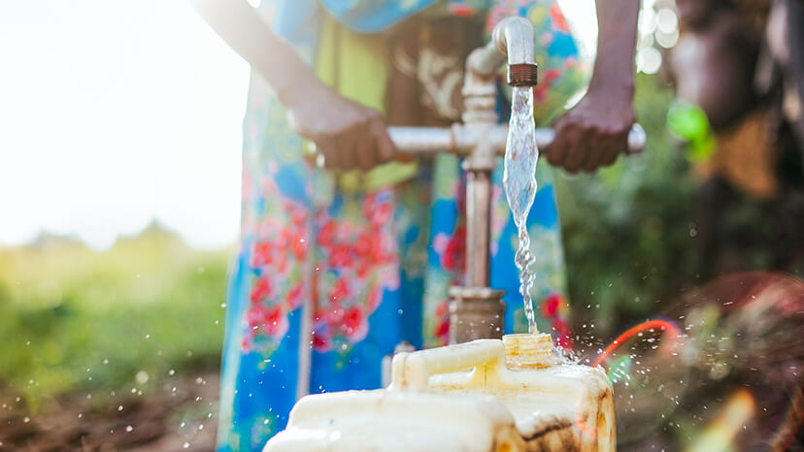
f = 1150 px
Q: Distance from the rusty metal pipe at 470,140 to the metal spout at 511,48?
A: 0.24 meters
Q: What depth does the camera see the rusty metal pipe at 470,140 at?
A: 1.36 meters
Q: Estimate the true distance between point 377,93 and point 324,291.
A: 0.28 meters
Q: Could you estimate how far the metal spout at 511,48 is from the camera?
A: 1.13 meters
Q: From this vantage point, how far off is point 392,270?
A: 1.61 meters
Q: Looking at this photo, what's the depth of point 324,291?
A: 1.58 meters
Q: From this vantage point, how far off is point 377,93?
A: 1.58 meters
